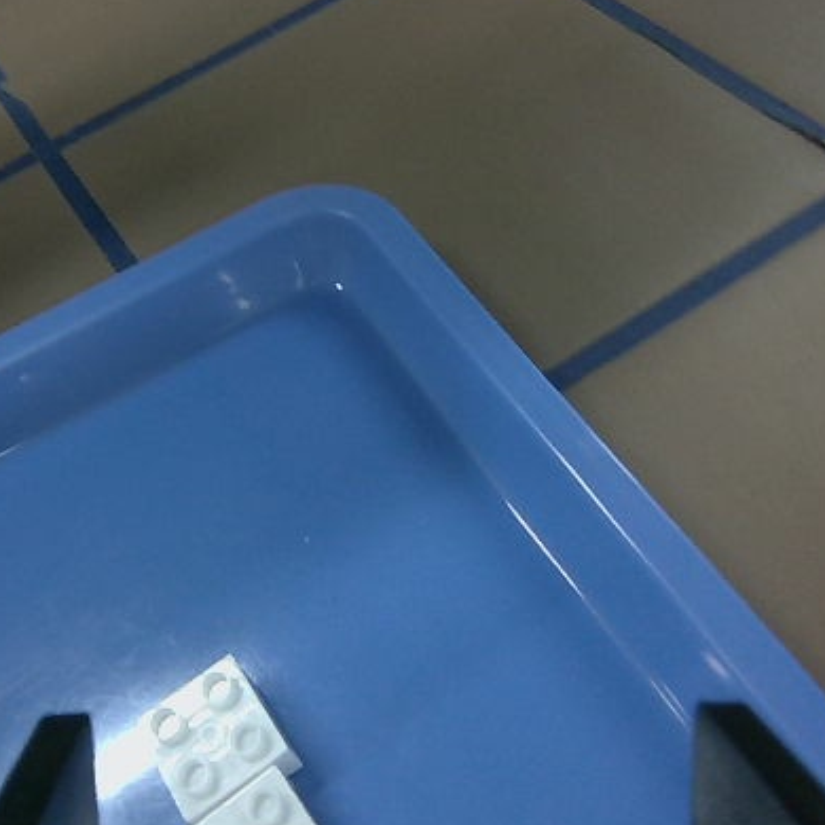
is the tray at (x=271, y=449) on the gripper's right side
True or false?
=> False
Need depth of the tray from the camera.
=> Estimated at 33.6 cm.
